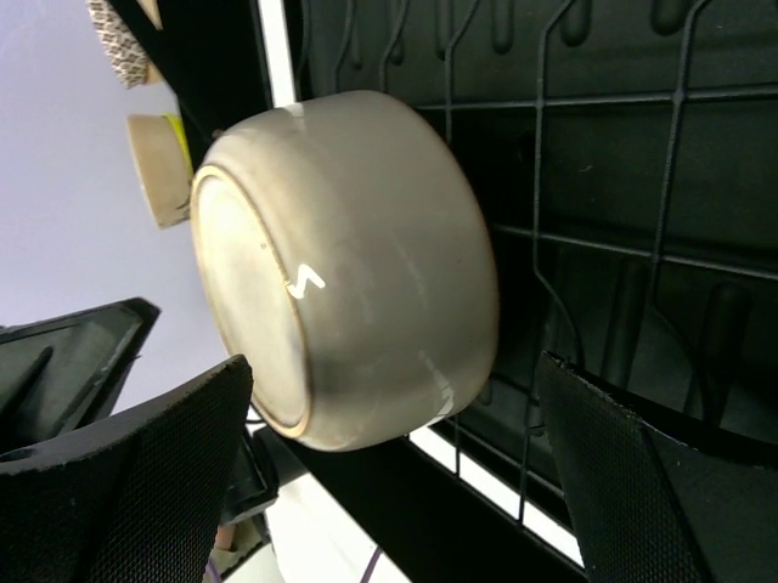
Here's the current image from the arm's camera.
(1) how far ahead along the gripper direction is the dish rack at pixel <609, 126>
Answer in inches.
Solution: Roughly 2.2 inches ahead of the tips.
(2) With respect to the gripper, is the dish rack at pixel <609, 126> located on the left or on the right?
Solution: From what I can see, right.
